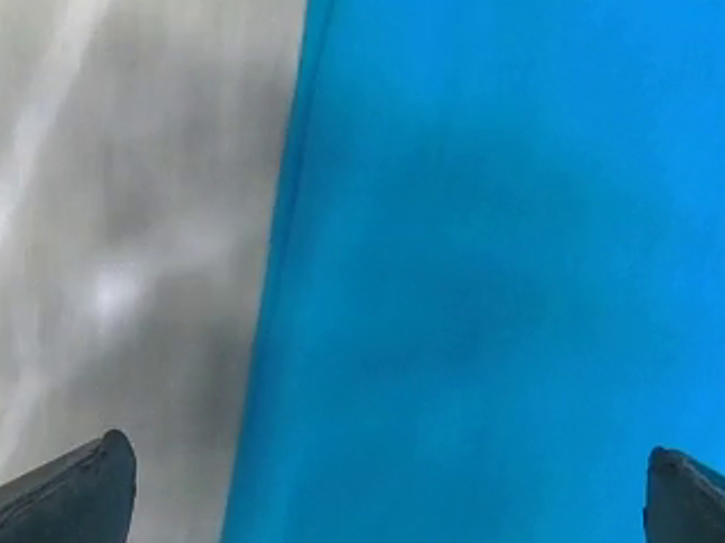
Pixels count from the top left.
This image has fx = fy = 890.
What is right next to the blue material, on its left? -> A greyish surface with pale streaks.
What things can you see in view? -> I can see a smooth sheet of what looks like blue fabric, a blurry greyish surface with pale streaks, and my two dark gripper fingertips.
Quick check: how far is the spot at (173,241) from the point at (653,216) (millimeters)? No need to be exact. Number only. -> 125
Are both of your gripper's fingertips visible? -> Yes, both are partly visible.
